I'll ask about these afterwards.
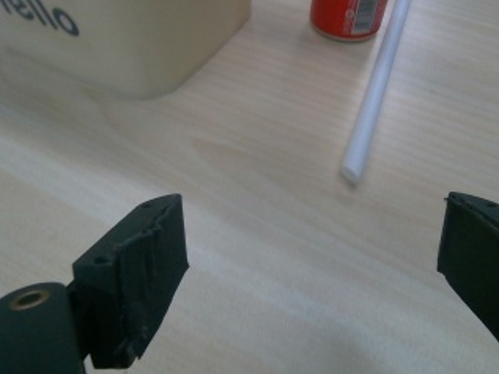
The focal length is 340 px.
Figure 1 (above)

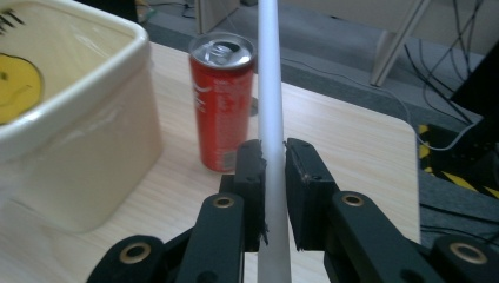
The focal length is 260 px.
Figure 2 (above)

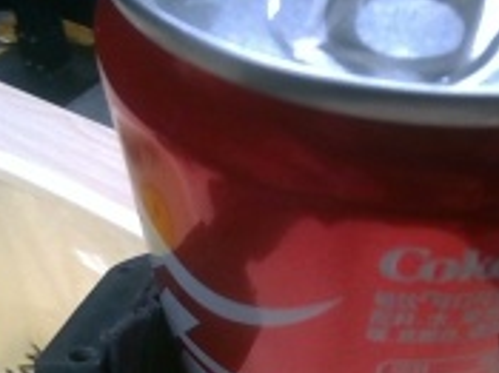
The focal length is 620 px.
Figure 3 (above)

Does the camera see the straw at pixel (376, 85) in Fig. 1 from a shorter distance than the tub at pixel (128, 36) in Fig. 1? No.
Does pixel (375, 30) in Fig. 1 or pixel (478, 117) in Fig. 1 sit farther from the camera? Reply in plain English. Pixel (375, 30) in Fig. 1.
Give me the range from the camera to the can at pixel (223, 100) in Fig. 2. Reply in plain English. Maybe 21.8 centimeters.
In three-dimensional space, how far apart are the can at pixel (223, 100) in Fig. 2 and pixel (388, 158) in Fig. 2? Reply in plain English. I get 25.0 centimeters.
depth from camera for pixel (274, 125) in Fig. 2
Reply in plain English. 10.6 centimeters or so.
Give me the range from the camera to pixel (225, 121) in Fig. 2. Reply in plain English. I'd estimate 23.7 centimeters.
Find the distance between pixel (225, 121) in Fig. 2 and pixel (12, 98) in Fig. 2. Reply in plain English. ~22.9 centimeters
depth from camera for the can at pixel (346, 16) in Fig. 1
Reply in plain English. Maybe 23.5 centimeters.
